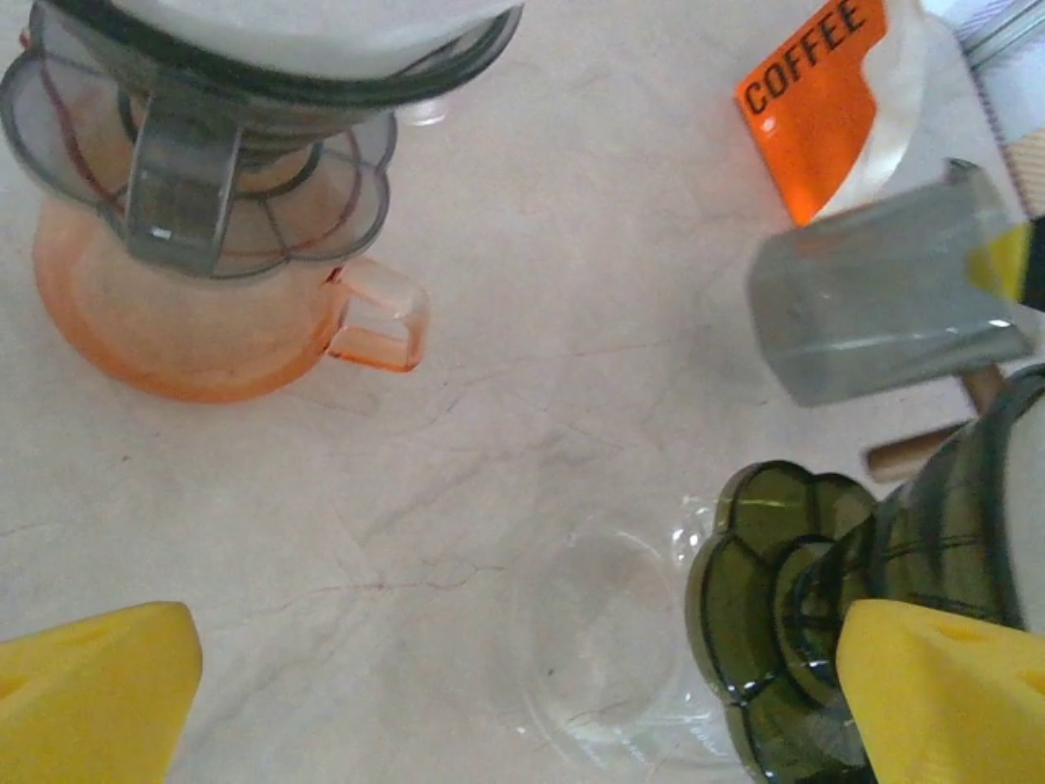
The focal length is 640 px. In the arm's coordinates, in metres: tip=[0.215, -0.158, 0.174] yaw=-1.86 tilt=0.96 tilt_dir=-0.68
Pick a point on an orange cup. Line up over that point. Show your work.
Orange cup: pixel (180, 319)
Spot straight below the gripper: (295, 655)
Error right in the image ≈ -0.057 m
Error up in the image ≈ 0.114 m
Image right, in the arm's axes = (cos(yaw), sin(yaw)) = (cos(-1.86), sin(-1.86)) = (-0.285, -0.958)
Image up, in the arm's axes = (-sin(yaw), cos(yaw)) = (0.958, -0.285)
Move = error right × image right + error up × image up = -0.057 × (-0.285, -0.958) + 0.114 × (0.958, -0.285) = (0.125, 0.022) m
New position = tip + move = (0.215, -0.158) + (0.125, 0.022) = (0.340, -0.136) m
Distance to move = √(0.125² + 0.022²) = 0.127 m
Lined up already (within 0.02 m)? 0.127 ≥ 0.02, so no
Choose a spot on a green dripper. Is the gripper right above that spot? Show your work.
Green dripper: pixel (817, 629)
Spot straight below the gripper: (295, 655)
Error right in the image ≈ 0.107 m
Error up in the image ≈ 0.004 m
Image right, in the arm's axes = (cos(yaw), sin(yaw)) = (cos(-1.86), sin(-1.86)) = (-0.285, -0.958)
Image up, in the arm's axes = (-sin(yaw), cos(yaw)) = (0.958, -0.285)
Move = error right × image right + error up × image up = 0.107 × (-0.285, -0.958) + 0.004 × (0.958, -0.285) = (-0.027, -0.104) m
New position = tip + move = (0.215, -0.158) + (-0.027, -0.104) = (0.188, -0.262) m
Distance to move = √((-0.027)² + (-0.104)²) = 0.107 m
Lined up (within 0.02 m)? 0.107 ≥ 0.02, so no
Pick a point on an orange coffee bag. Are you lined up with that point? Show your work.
Orange coffee bag: pixel (817, 98)
Spot straight below the gripper: (295, 655)
Error right in the image ≈ 0.269 m
Error up in the image ≈ 0.330 m
Image right, in the arm's axes = (cos(yaw), sin(yaw)) = (cos(-1.86), sin(-1.86)) = (-0.285, -0.958)
Image up, in the arm's axes = (-sin(yaw), cos(yaw)) = (0.958, -0.285)
Move = error right × image right + error up × image up = 0.269 × (-0.285, -0.958) + 0.330 × (0.958, -0.285) = (0.239, -0.352) m
New position = tip + move = (0.215, -0.158) + (0.239, -0.352) = (0.454, -0.510) m
Distance to move = √(0.239² + (-0.352)²) = 0.425 m
Lined up (within 0.02 m)? 0.425 ≥ 0.02, so no
